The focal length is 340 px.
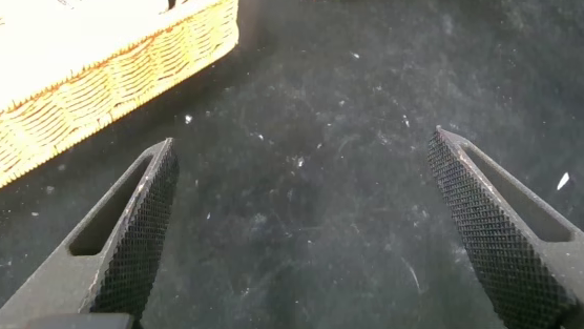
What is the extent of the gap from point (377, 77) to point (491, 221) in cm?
24.1

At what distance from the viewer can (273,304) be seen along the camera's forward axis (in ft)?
0.706

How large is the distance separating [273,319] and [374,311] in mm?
67

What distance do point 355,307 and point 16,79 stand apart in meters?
0.238

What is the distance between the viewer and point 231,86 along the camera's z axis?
273mm

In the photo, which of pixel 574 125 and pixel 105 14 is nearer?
pixel 105 14

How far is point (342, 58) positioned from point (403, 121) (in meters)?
0.079

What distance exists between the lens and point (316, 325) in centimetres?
21.6

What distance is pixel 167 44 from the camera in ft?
0.722

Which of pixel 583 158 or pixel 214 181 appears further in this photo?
pixel 583 158

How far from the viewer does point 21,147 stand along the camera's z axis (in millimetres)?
194

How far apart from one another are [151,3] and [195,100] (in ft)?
0.250

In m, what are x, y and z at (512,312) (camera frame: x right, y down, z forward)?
(0.050, 0.034, 0.080)

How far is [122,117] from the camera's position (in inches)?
9.56

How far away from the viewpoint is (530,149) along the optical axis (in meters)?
0.311

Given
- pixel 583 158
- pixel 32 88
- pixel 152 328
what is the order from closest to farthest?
pixel 32 88
pixel 152 328
pixel 583 158

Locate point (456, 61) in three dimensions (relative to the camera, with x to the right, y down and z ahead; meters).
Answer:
(0.161, -0.101, 0.336)

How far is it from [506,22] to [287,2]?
0.803 feet

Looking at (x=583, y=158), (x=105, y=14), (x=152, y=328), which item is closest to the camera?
(x=152, y=328)

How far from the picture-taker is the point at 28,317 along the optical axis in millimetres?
63

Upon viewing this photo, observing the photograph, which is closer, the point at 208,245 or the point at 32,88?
the point at 32,88

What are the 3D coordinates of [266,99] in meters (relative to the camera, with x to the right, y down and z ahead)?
(-0.021, -0.053, 0.274)

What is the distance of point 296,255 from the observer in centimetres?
23.0
